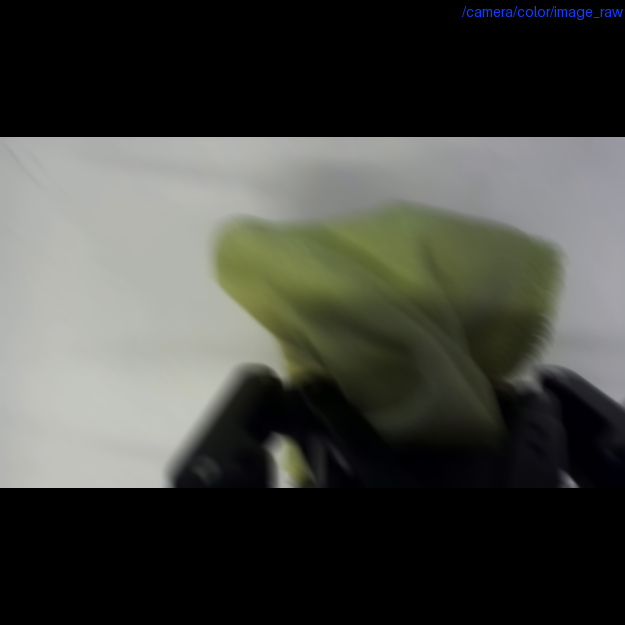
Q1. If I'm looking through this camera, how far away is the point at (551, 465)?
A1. about 7.9 centimetres

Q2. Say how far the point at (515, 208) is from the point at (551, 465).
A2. about 15.6 centimetres

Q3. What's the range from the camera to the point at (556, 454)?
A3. about 8.3 centimetres

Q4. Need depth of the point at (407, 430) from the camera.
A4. about 10.6 centimetres

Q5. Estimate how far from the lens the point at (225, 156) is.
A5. about 20.0 centimetres

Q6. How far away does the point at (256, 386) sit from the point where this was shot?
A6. about 11.9 centimetres

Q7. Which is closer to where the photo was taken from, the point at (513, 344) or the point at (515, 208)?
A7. the point at (513, 344)

